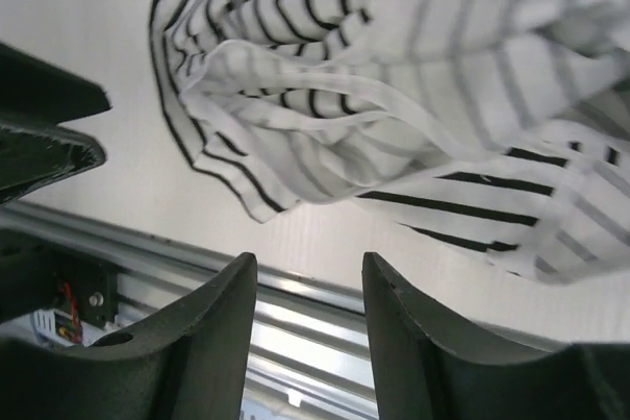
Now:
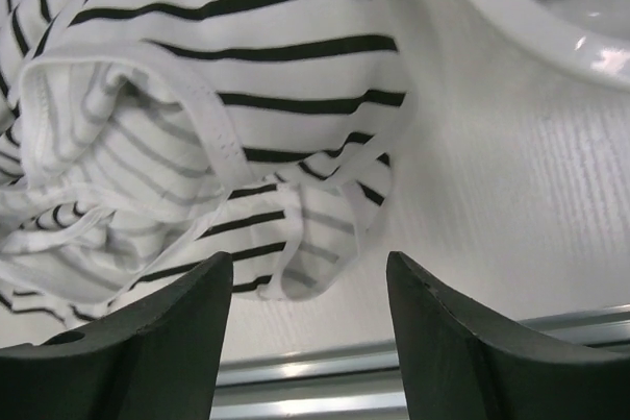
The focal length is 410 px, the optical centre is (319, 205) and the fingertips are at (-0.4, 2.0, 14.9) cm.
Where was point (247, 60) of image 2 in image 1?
out of view
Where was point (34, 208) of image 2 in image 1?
[277, 81]
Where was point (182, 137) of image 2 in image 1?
[565, 85]
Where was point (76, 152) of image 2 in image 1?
[435, 55]
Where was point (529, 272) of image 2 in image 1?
out of view
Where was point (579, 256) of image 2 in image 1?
out of view
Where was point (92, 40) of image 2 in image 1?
out of view
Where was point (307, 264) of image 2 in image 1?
[547, 249]
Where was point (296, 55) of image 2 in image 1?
out of view
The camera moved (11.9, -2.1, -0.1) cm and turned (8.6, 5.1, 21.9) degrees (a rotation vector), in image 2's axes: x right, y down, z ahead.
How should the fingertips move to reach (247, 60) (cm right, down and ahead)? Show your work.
In image 1: out of view, so can't triangulate
Estimated depth ≈ 13.4 cm
Right of the camera = (x − centre x) × depth / focal length = (247 − 319) × 13.4 / 410 = -2.4 cm
Down from the camera = (y − centre y) × depth / focal length = (60 − 205) × 13.4 / 410 = -4.7 cm
Offset = (right, down, depth) − fingertips = (-2.4, -4.7, 13.4) − (-0.4, 2.0, 14.9) = (-2.0, -6.7, -1.5) cm
Between the fingers? no
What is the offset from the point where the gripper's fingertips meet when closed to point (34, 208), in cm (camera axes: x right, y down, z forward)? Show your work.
In image 1: (277, 81)
Lens distortion: small
Without the rotation = (277, 81) rotated by (-8.6, -5.1, -21.9) degrees = (211, 174)
Disparity in x = 211 − 34 = 177 px
Pixels from centre = 211 − 319 = -108 px
Depth = (focal length × move right − pixels from centre × move ahead) / disparity = (410 × 11.9 − (-108) × (-0.1)) / 177 = (4879 − 10.8) / 177 = 4868.2 / 177 = 27.5 cm
Right of the camera ≈ -19.4 cm
Down from the camera ≈ 0.2 cm
Offset = (right, down, depth) − fingertips = (-19.4, 0.2, 27.5) − (-0.4, 2.0, 14.9) = (-19.0, -1.8, 12.6) cm
Between the fingers? no
